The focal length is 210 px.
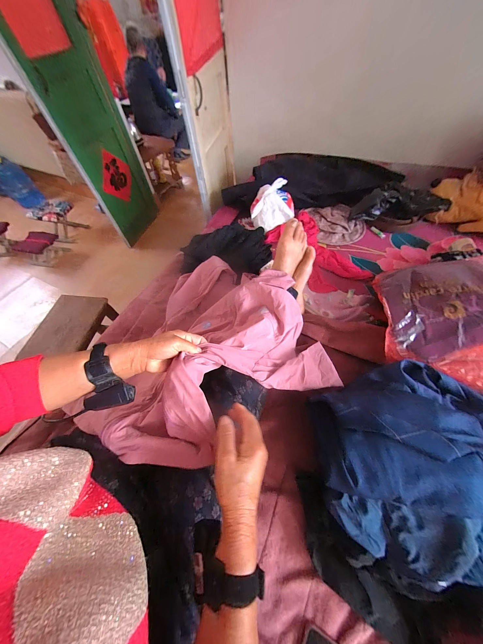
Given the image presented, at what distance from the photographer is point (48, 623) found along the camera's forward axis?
0.16m

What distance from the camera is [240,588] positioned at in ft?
0.78

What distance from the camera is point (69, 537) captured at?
0.23 m

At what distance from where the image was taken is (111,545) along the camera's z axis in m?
0.24

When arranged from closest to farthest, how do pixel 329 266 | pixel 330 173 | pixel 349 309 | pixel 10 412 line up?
pixel 10 412 < pixel 349 309 < pixel 329 266 < pixel 330 173

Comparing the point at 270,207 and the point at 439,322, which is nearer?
the point at 439,322

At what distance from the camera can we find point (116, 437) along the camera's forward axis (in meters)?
0.36

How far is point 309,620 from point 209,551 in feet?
0.93

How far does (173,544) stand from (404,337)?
0.60 meters

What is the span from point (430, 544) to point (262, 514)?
0.28 m

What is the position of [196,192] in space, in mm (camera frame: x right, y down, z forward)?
(-532, -1539, 2473)

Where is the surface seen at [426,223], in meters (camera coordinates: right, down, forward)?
(0.752, -0.401, 0.848)

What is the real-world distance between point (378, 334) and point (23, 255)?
2.74 meters

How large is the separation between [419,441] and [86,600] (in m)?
0.47

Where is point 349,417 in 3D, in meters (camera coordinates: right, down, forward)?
(0.201, 0.179, 0.390)

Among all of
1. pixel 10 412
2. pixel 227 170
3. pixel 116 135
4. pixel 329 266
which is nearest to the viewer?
pixel 10 412

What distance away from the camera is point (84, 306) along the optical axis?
39.30 inches

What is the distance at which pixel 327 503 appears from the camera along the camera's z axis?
15.99 inches

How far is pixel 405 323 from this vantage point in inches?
19.75

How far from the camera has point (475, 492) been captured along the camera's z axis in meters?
0.33

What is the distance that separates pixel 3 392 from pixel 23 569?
0.20 m

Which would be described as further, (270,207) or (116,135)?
(116,135)

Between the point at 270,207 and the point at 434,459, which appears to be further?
the point at 270,207
